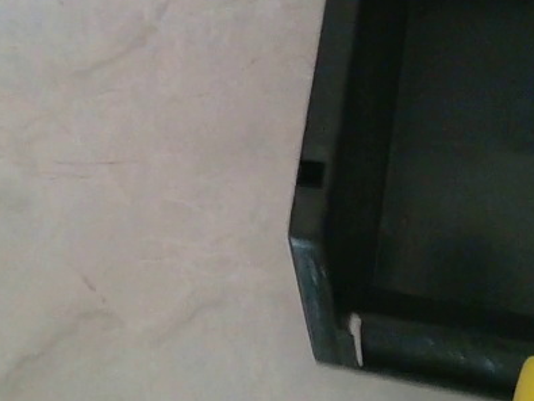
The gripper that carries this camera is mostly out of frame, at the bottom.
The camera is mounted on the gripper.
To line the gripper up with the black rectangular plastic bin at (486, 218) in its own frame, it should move 0.085 metres to the right and 0.020 metres down.
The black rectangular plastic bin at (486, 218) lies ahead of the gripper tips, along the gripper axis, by 0.096 metres.
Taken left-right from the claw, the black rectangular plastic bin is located 0.085 metres to the right.
